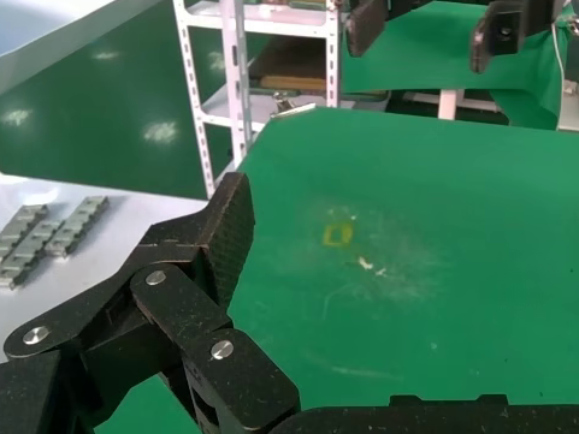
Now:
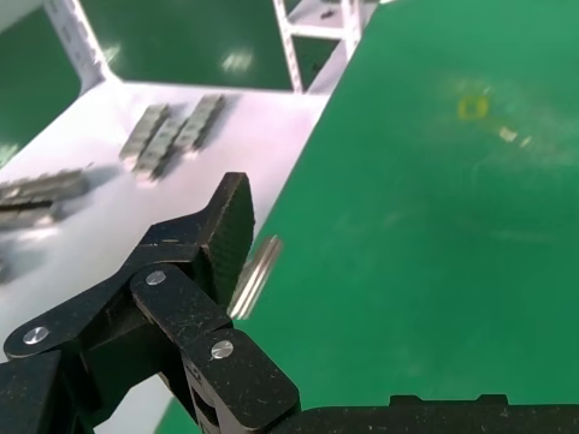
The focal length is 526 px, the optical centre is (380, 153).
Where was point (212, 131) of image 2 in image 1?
[88, 236]
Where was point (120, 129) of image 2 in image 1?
out of view
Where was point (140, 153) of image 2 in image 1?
[4, 257]
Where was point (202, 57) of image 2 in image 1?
[113, 134]
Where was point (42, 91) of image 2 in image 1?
out of view
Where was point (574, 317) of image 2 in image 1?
out of view
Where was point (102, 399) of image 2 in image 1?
on the gripper
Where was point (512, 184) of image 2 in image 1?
[360, 316]
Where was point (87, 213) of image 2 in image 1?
out of view
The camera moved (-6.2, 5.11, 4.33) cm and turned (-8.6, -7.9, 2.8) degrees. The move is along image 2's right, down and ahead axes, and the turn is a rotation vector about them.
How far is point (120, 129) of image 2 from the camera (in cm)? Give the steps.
In image 1: out of view, so can't triangulate
Depth by eye ≈ 77.9 cm
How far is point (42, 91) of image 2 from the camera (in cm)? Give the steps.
In image 1: out of view, so can't triangulate
Depth by eye ≈ 234.5 cm
